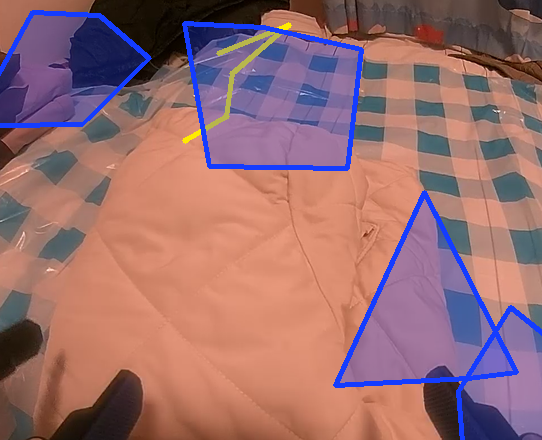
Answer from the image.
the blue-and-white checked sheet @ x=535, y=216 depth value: 33.7cm
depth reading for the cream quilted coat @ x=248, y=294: 17.2cm
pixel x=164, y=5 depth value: 71.2cm
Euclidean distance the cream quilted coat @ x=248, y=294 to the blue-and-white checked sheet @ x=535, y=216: 37.6cm
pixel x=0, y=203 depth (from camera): 37.3cm
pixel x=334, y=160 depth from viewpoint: 23.8cm
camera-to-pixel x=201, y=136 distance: 25.3cm
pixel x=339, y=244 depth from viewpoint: 20.6cm
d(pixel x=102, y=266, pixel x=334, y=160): 16.7cm
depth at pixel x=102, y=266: 19.4cm
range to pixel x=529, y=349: 22.0cm
